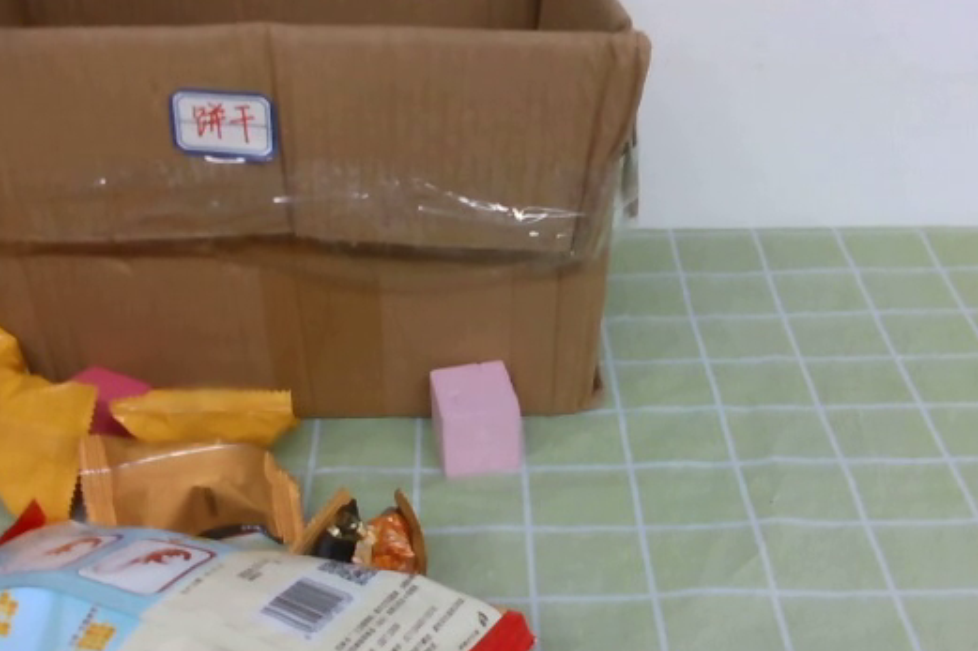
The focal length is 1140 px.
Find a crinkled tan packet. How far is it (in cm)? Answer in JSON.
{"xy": [184, 486], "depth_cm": 50.4}
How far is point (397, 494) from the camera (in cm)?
48.6
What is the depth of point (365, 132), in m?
0.466
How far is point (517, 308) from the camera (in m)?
0.539
